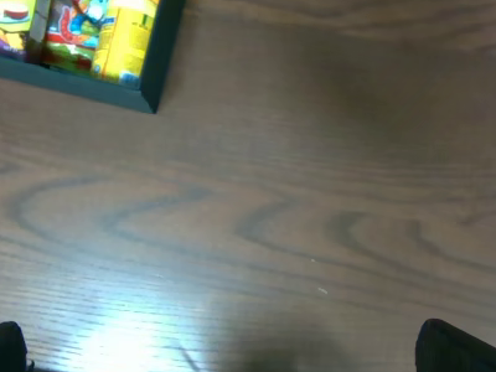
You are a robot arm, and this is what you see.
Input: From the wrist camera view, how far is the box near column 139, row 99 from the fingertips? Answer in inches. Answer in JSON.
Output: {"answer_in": 12.3}
